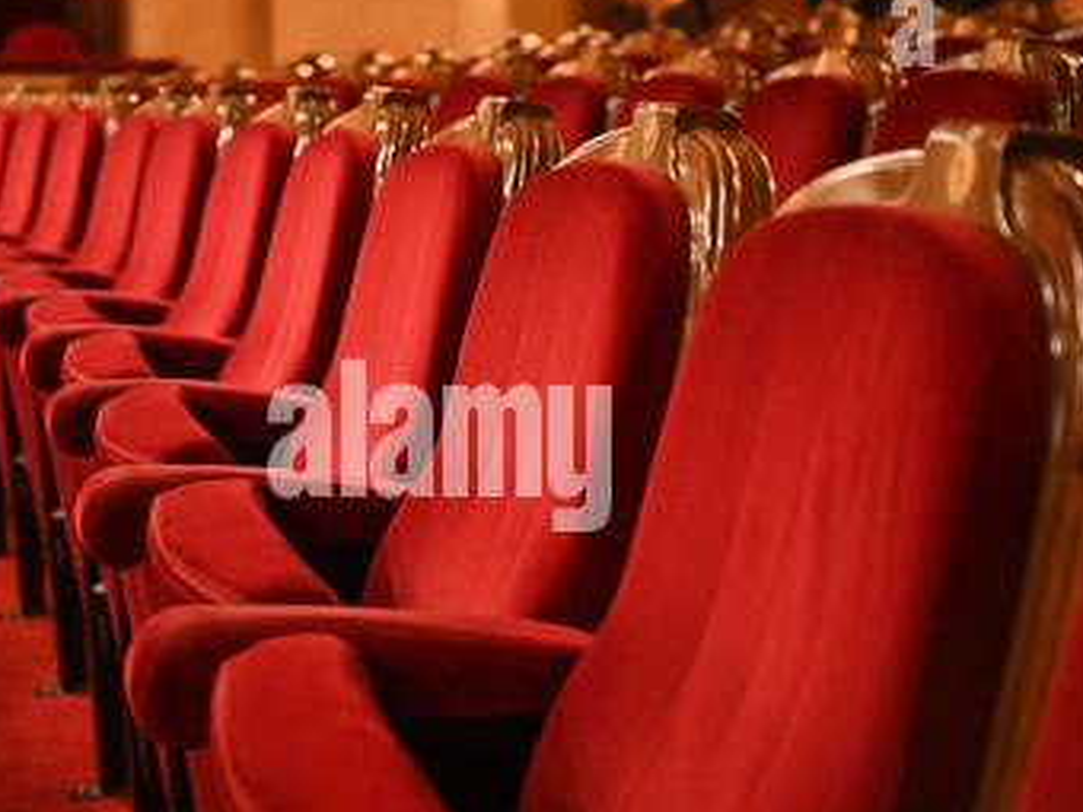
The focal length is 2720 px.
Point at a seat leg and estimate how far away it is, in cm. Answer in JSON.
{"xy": [106, 695], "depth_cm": 319.4}
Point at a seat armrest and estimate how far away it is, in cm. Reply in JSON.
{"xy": [383, 644], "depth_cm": 200.2}
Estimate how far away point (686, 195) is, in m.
2.174
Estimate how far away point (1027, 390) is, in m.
1.563
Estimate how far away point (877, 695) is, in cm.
159.4
